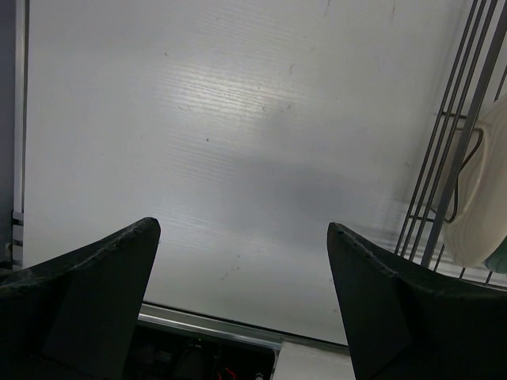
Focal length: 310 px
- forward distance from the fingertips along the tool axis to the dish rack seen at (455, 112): 19.0 cm.
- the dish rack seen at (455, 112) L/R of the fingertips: Right.
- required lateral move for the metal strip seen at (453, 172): Right.
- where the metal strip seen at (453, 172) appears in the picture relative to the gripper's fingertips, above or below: Above.
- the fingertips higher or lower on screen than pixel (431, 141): Lower.
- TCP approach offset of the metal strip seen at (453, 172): 9.0 cm.
